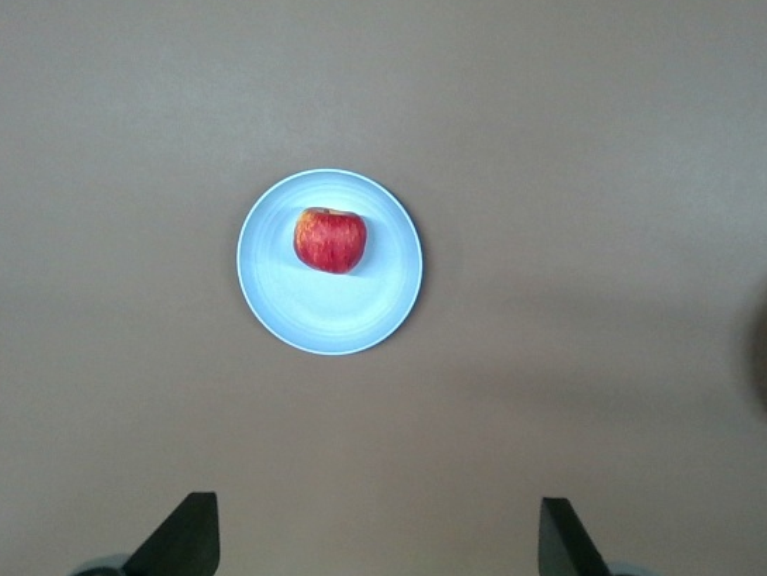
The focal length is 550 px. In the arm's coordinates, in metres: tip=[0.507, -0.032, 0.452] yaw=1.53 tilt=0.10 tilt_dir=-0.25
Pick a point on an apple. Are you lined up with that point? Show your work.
Apple: pixel (330, 235)
Where the gripper would land: (412, 307)
Offset right in the image: about -0.077 m
Offset up in the image: about 0.079 m
Image right, in the arm's axes = (cos(yaw), sin(yaw)) = (cos(1.53), sin(1.53)) = (0.041, 0.999)
Image up, in the arm's axes = (-sin(yaw), cos(yaw)) = (-0.999, 0.041)
Move = offset right * image right + offset up * image up = -0.077 * (0.041, 0.999) + 0.079 * (-0.999, 0.041) = (-0.082, -0.074) m
New position = tip + move = (0.507, -0.032) + (-0.082, -0.074) = (0.425, -0.106) m
Distance to move = sqrt((-0.082)^2 + (-0.074)^2) = 0.110 m
Lined up (within 0.02 m)? 0.110 >= 0.02, so no
